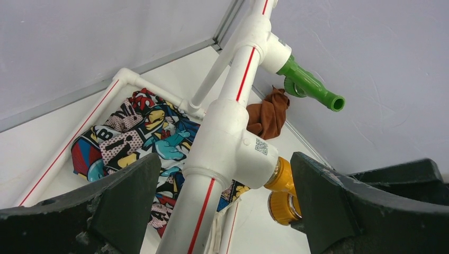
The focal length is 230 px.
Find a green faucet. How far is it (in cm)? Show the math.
Pixel: (303, 85)
Opposite edges: (282, 67), (335, 111)
Apparent size = sqrt((335 - 282)^2 + (111 - 67)^2) = 69 px
Real size ≈ 8.7 cm
Depth = focal length * real size / apparent size = 230 * 8.7 / 69 = 29.0 cm
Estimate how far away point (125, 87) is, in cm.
57.6
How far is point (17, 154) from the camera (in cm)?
41.9
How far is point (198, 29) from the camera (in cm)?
74.3
